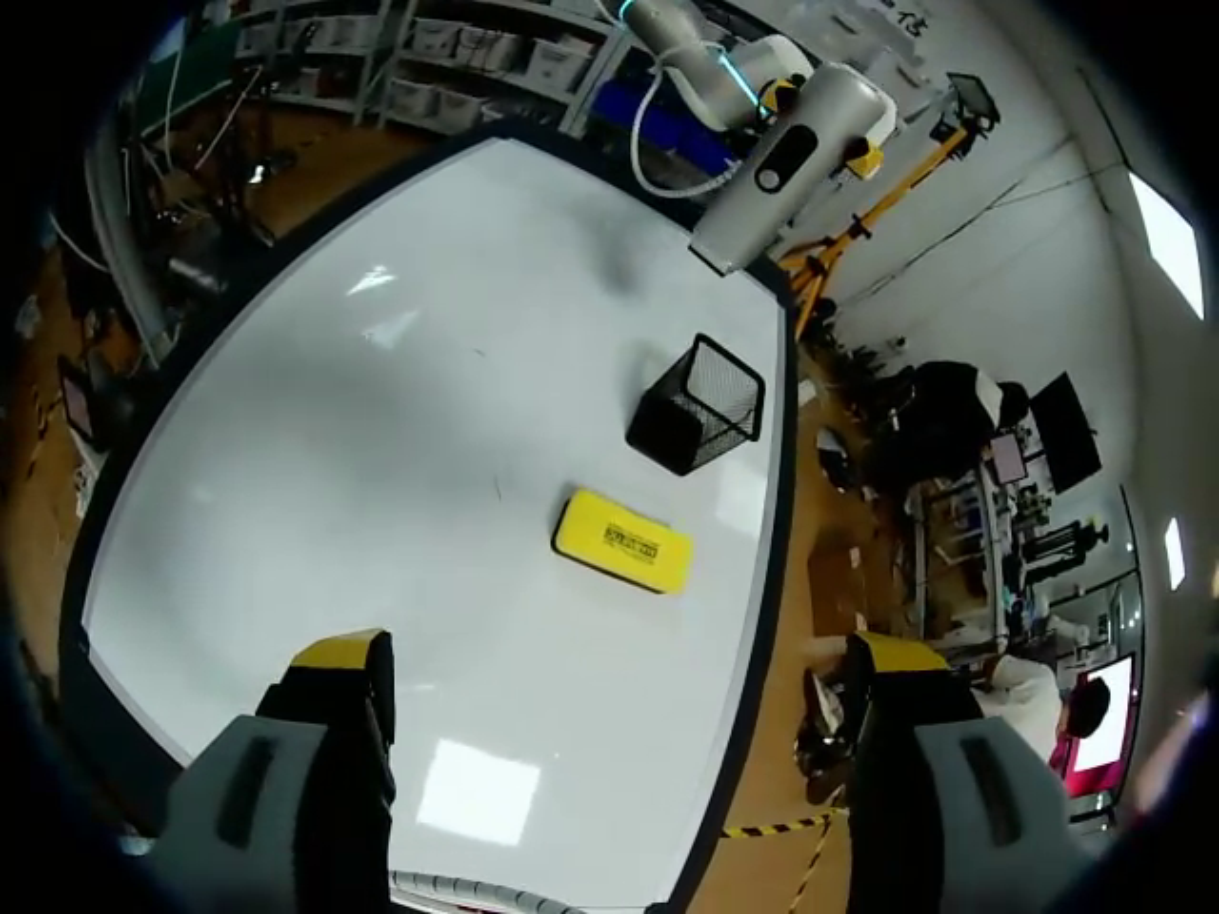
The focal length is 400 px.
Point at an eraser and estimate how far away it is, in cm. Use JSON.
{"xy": [623, 539], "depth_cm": 30.3}
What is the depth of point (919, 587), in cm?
173.2
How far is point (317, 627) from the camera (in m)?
0.200
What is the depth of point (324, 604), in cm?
20.8
